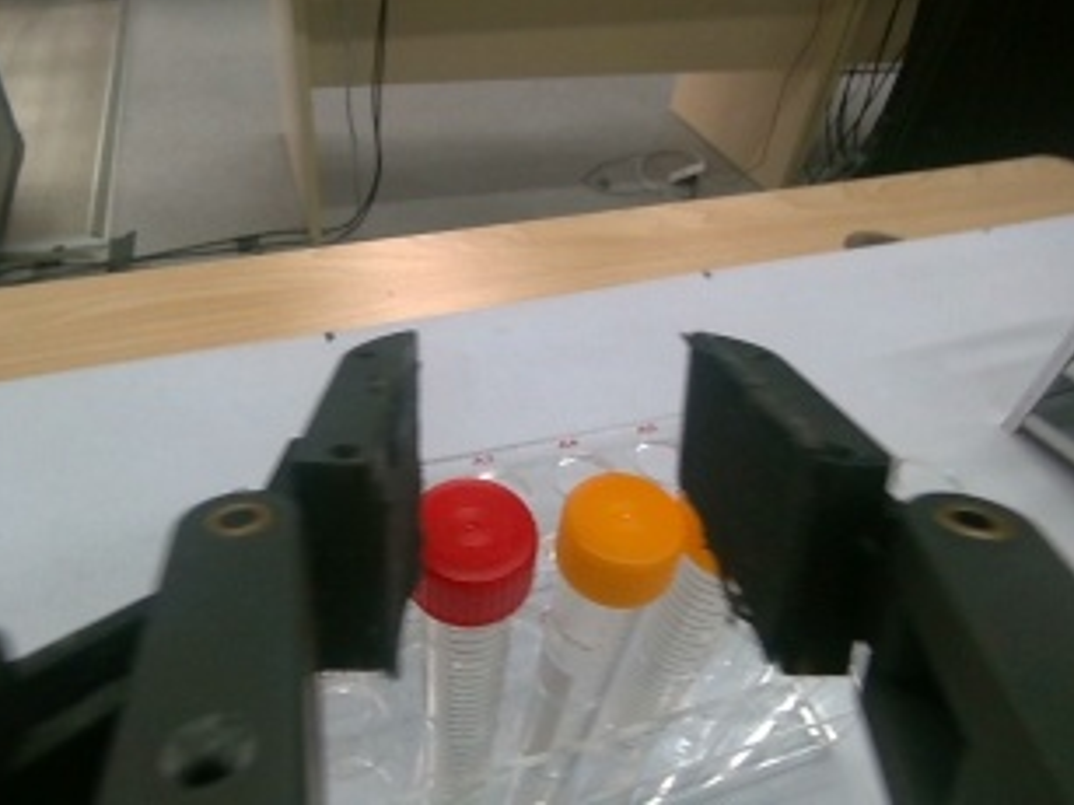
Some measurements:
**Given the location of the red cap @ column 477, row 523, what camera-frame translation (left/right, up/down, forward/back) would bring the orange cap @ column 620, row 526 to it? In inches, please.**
Left 0.9 inches / up 0.1 inches / back 0.4 inches.

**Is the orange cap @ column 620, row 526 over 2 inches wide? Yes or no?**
No.

